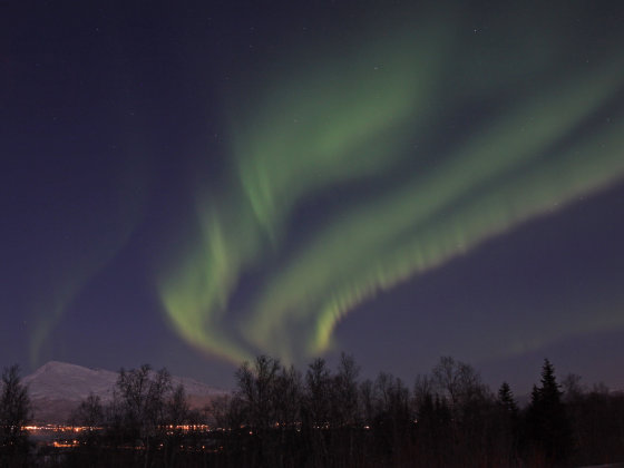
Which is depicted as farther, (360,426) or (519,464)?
(360,426)

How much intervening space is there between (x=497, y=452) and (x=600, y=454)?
69754 millimetres

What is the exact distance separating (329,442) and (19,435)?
44.5 meters

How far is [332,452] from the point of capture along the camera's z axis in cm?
5963

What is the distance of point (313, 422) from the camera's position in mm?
71418

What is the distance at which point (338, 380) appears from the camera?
262ft

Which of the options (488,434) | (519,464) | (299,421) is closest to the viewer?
(519,464)

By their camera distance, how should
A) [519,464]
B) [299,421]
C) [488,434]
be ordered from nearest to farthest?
1. [519,464]
2. [488,434]
3. [299,421]

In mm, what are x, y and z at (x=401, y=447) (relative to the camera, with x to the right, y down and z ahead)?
(3837, 9193, 23118)

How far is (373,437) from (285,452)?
40.3ft

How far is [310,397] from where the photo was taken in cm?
7724

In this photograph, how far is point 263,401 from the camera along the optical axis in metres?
79.8

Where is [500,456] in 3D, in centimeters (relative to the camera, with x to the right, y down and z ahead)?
(627, 743, 1792)

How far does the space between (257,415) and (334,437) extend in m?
17.2

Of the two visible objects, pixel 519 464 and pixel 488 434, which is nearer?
pixel 519 464

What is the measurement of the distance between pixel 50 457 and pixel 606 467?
81908mm

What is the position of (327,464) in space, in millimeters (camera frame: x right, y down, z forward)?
(1610, 24638, 57536)

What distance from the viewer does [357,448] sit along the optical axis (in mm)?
57895

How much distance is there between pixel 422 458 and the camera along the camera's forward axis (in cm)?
2127

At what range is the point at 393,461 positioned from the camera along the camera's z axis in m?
21.8

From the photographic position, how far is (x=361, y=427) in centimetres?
7156

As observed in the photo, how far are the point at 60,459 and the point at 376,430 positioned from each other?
4481cm
